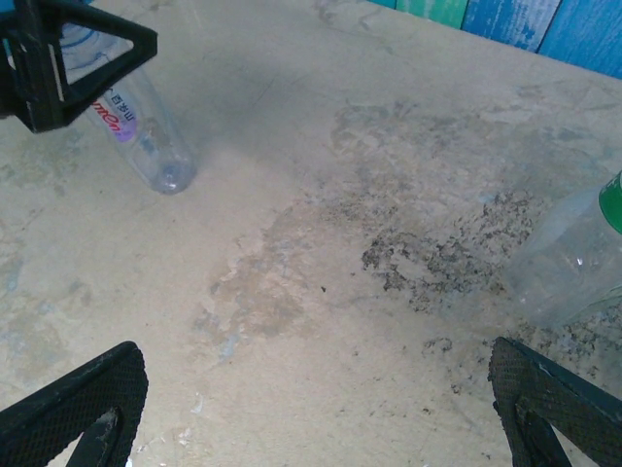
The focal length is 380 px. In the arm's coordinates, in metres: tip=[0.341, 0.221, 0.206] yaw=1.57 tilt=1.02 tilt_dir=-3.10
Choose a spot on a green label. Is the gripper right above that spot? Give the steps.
Green label: at (611, 202)
Going straight down, the gripper lands at: (342, 420)
Error right in the picture ≈ 0.144 m
Error up in the picture ≈ 0.088 m
Picture right, in the arm's axes = (cos(yaw), sin(yaw)) = (cos(1.57), sin(1.57)) = (0.001, 1.000)
Picture up, in the arm's axes = (-sin(yaw), cos(yaw)) = (-1.000, 0.001)
Move = error right × picture right + error up × picture up = 0.144 × (0.001, 1.000) + 0.088 × (-1.000, 0.001) = (-0.088, 0.144) m
Target = tip + move = (0.341, 0.221) + (-0.088, 0.144) = (0.253, 0.365) m
Length of the move = √((-0.088)² + 0.144²) = 0.169 m
Lined up (within 0.02 m)? 0.169 ≥ 0.02, so no
